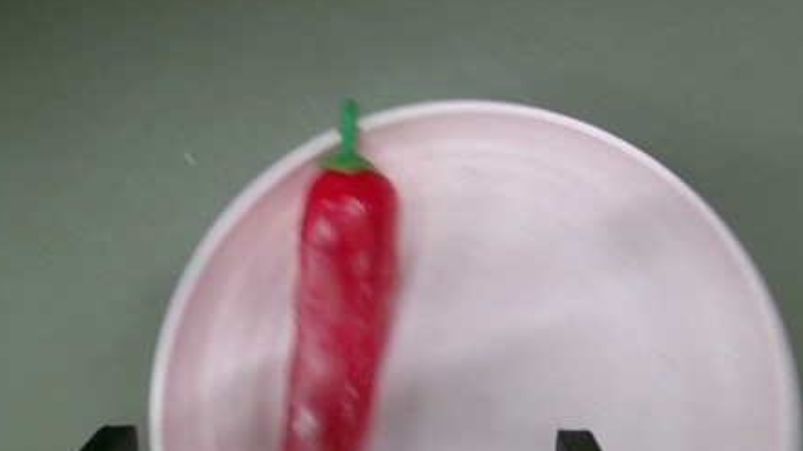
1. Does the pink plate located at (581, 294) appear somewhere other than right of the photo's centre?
no
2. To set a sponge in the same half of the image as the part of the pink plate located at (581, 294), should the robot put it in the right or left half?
right
